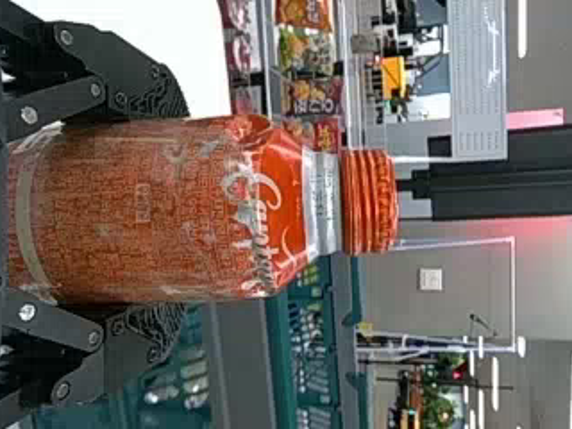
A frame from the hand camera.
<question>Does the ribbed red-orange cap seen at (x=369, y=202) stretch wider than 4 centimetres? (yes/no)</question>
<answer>no</answer>
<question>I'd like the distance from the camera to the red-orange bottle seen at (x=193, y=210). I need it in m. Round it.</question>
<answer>Estimated at 0.11 metres.</answer>
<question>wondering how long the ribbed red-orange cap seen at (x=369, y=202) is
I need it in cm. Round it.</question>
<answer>Roughly 4 centimetres at its longest.</answer>
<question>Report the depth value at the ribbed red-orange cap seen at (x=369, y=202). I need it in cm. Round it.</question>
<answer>Approximately 13 centimetres.</answer>
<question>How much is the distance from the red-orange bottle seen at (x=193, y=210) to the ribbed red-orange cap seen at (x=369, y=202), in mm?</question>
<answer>Straight line: 56 millimetres.</answer>
